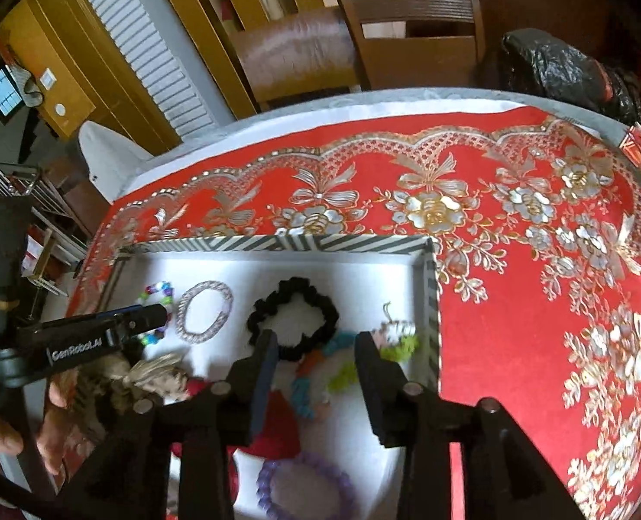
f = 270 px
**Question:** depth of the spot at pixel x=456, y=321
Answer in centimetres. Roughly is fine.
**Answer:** 17cm.

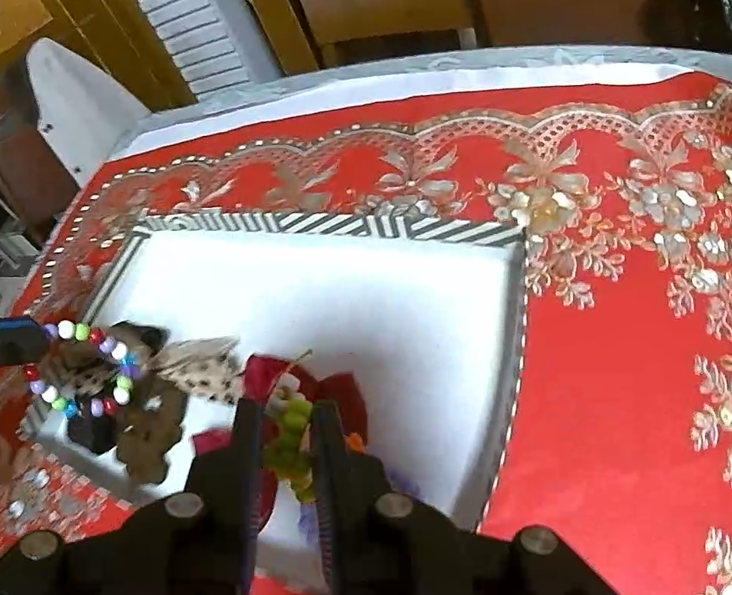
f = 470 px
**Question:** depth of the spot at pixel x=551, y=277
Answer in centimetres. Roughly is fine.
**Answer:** 30cm.

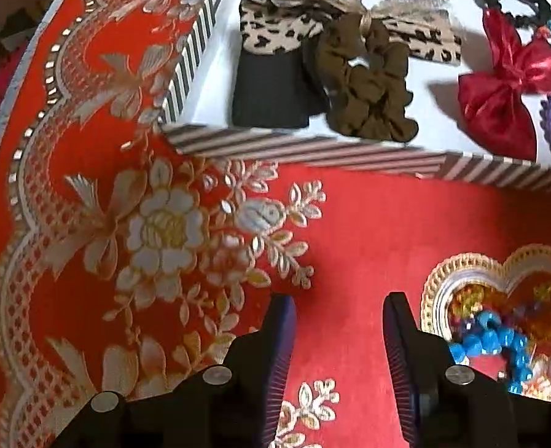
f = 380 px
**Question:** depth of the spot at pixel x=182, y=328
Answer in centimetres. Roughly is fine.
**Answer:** 19cm.

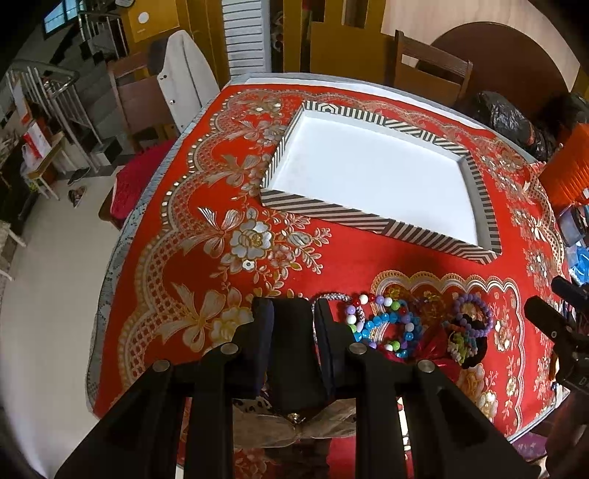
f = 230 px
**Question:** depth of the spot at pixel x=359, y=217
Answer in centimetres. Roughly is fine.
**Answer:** 24cm.

